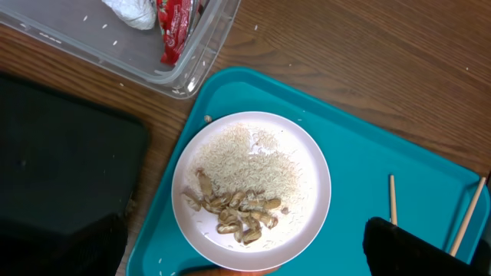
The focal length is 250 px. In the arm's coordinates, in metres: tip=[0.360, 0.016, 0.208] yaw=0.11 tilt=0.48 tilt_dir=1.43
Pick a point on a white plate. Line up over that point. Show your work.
White plate: pixel (235, 257)
Where the gripper would land: (223, 168)
Error right in the picture ≈ 0.015 m
Error up in the picture ≈ -0.107 m
Picture right, in the arm's axes = (cos(yaw), sin(yaw)) = (cos(0.11), sin(0.11)) = (0.994, 0.110)
Picture up, in the arm's axes = (-sin(yaw), cos(yaw)) = (-0.110, 0.994)
Move = error right · picture right + error up · picture up = 0.015 · (0.994, 0.110) + (-0.107) · (-0.110, 0.994) = (0.027, -0.105) m
Target = tip + move = (0.360, 0.016) + (0.027, -0.105) = (0.387, -0.089) m
Distance to move = √(0.027² + (-0.105)²) = 0.108 m
Lined up already (within 0.02 m)? 0.108 ≥ 0.02, so no
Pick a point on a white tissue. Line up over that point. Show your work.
White tissue: pixel (135, 11)
Where the gripper would land: (223, 168)
Error right in the picture ≈ -0.092 m
Error up in the picture ≈ 0.162 m
Picture right, in the arm's axes = (cos(yaw), sin(yaw)) = (cos(0.11), sin(0.11)) = (0.994, 0.110)
Picture up, in the arm's axes = (-sin(yaw), cos(yaw)) = (-0.110, 0.994)
Move = error right · picture right + error up · picture up = -0.092 · (0.994, 0.110) + 0.162 · (-0.110, 0.994) = (-0.109, 0.151) m
Target = tip + move = (0.360, 0.016) + (-0.109, 0.151) = (0.251, 0.167) m
Distance to move = √((-0.109)² + 0.151²) = 0.186 m
Lined up already (within 0.02 m)? 0.186 ≥ 0.02, so no
